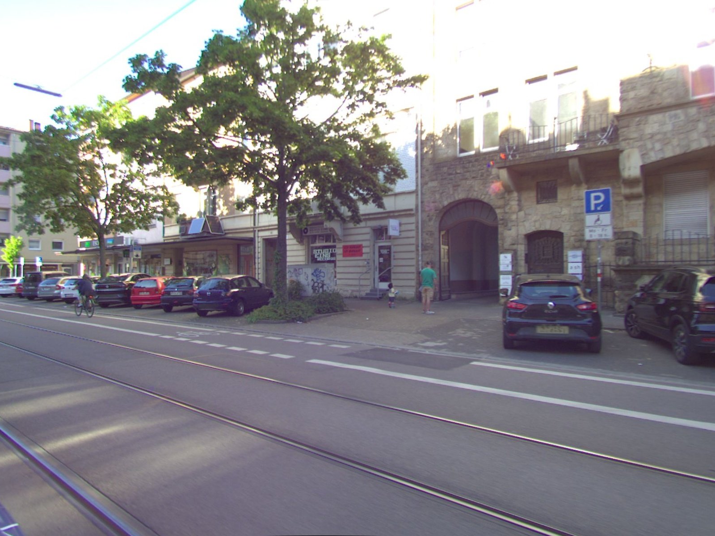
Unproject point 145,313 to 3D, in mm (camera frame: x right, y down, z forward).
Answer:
(-9089, 1899, 18507)

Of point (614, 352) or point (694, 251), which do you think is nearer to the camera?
point (614, 352)

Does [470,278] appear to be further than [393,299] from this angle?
Yes

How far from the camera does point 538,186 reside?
16.6 metres

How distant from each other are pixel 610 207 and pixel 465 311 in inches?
222

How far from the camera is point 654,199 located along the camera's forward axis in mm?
14360

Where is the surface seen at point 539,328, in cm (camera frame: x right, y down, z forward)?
(332, 107, 844)

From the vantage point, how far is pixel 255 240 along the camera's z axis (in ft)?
84.3

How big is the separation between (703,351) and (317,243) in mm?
20642

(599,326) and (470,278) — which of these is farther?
(470,278)

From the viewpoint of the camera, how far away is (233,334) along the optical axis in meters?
11.8

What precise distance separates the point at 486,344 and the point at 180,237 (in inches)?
1024

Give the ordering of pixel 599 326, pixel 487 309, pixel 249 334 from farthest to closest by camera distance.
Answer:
pixel 487 309
pixel 249 334
pixel 599 326

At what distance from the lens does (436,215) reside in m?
18.8

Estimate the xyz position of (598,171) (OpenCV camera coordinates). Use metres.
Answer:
(7.91, -3.11, 15.31)

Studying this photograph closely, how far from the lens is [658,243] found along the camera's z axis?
14291 millimetres

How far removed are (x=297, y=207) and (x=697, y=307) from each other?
1389cm

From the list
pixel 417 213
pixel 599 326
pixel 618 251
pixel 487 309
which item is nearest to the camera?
pixel 599 326

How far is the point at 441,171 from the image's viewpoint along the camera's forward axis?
18.7 metres

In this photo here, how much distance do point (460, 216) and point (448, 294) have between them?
356 cm

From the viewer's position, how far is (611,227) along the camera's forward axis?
460 inches

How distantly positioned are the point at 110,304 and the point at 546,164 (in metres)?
19.3

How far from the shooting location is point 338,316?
15071mm
